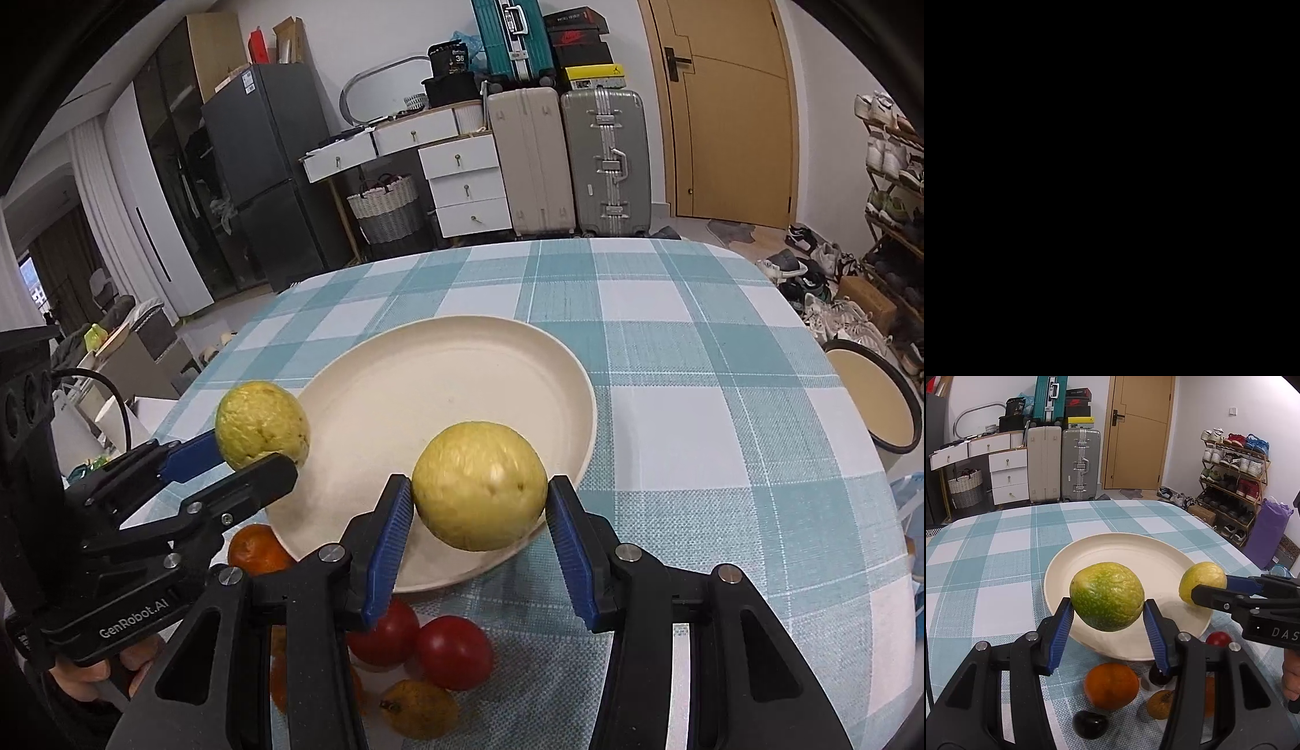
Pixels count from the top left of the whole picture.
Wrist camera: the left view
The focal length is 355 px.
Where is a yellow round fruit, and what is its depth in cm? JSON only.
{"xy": [480, 485], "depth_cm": 10.2}
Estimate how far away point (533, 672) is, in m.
0.11
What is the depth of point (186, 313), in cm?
239.3
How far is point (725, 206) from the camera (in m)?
1.50
